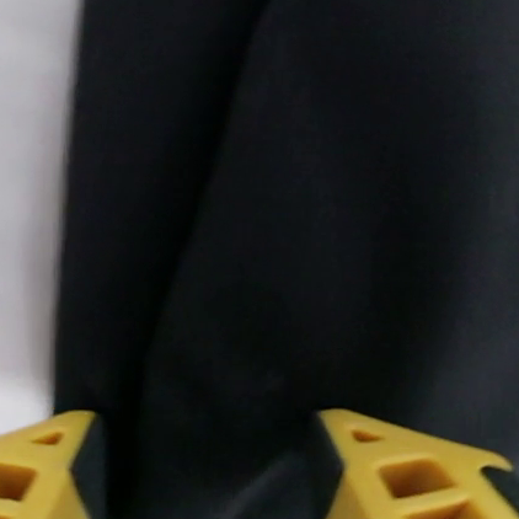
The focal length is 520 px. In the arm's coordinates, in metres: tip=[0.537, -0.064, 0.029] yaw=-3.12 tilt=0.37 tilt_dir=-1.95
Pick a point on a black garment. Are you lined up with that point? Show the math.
Black garment: pixel (370, 172)
Spot straight below the gripper: (200, 434)
Offset right in the image ≈ 0.029 m
Offset up in the image ≈ 0.051 m
Image right, in the arm's axes = (cos(yaw), sin(yaw)) = (cos(-3.12), sin(-3.12)) = (-1.000, -0.022)
Image up, in the arm's axes = (-sin(yaw), cos(yaw)) = (0.022, -1.000)
Move = offset right * image right + offset up * image up = 0.029 * (-1.000, -0.022) + 0.051 * (0.022, -1.000) = (-0.028, -0.052) m
Target = tip + move = (0.537, -0.064) + (-0.028, -0.052) = (0.509, -0.116) m
Distance to move = sqrt((-0.028)^2 + (-0.052)^2) = 0.059 m
Lined up (within 0.02 m)? 0.059 >= 0.02, so no
